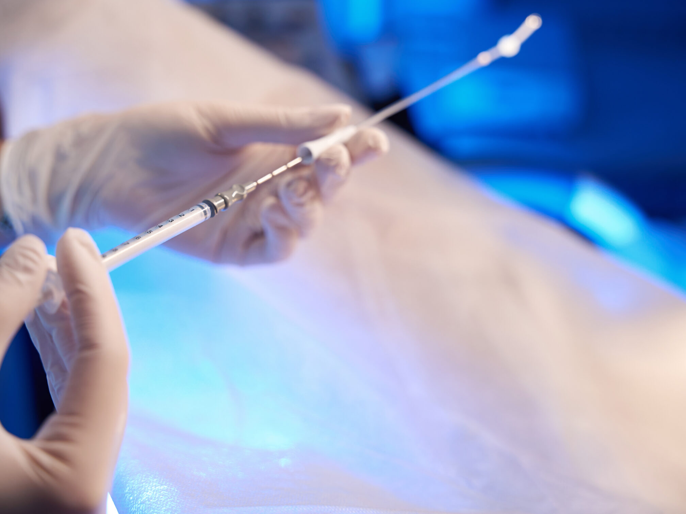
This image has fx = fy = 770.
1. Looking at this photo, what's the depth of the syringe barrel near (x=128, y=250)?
Around 0.271m.
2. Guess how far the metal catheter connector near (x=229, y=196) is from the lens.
Around 0.308m.
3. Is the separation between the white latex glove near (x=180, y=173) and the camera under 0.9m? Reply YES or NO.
YES.
